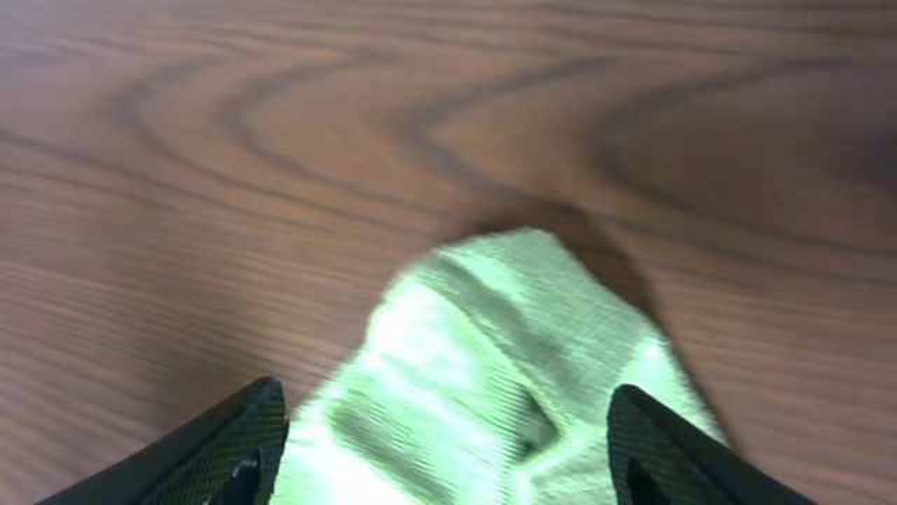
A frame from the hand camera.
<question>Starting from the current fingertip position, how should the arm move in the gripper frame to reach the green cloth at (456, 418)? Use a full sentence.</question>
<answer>My fingers reach the green cloth at (456, 418) once I move 0.2 inches to the right, 2.4 inches down and 2.4 inches forward.</answer>
